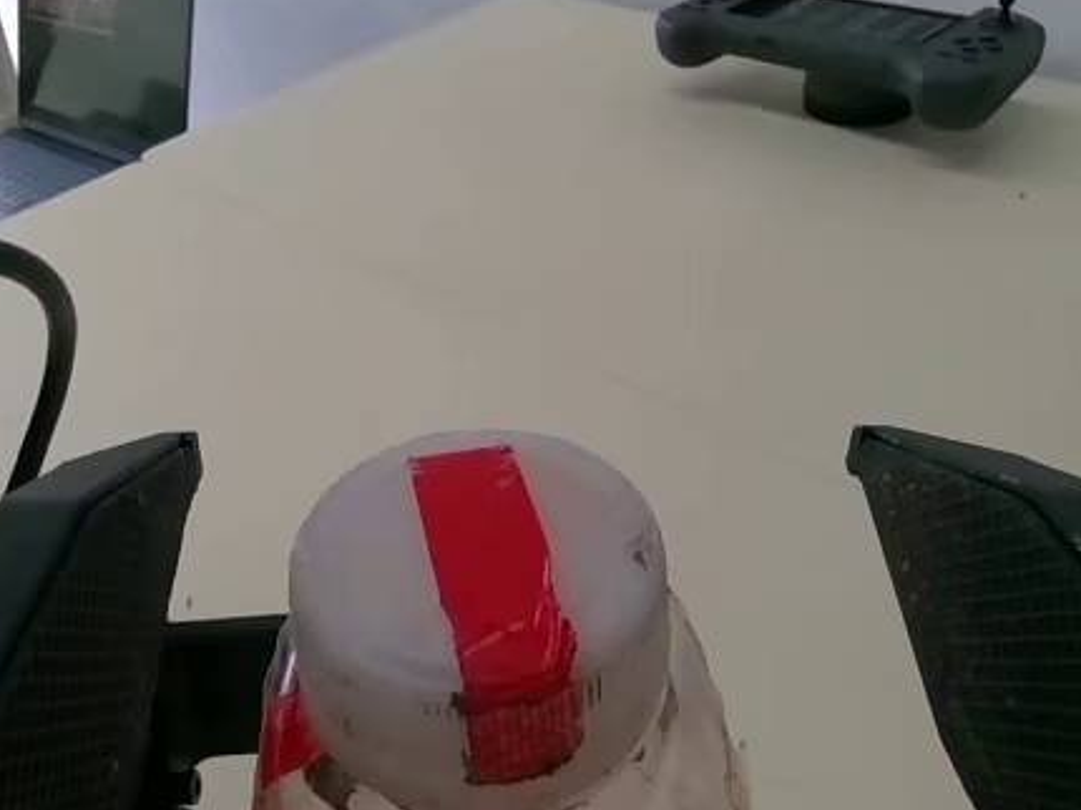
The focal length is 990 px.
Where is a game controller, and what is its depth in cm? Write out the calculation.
Pixel: (878, 61)
Opposite edges: (657, 20), (1030, 70)
Size in the image = sqrt((1030 - 657)**2 + (70 - 20)**2) = 376 px
Real size ~ 21.3 cm
Depth = focal length * real size / size in the image = 990 * 21.3 / 376 = 56.1 cm
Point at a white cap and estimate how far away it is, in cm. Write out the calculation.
Pixel: (476, 577)
Opposite edges: (295, 630), (667, 630)
Size in the image = 667 - 295 = 372 px
Real size ~ 3.4 cm
Depth = focal length * real size / size in the image = 990 * 3.4 / 372 = 9.0 cm
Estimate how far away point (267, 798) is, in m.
0.101
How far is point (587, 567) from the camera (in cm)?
8.9
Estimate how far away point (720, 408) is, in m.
0.386
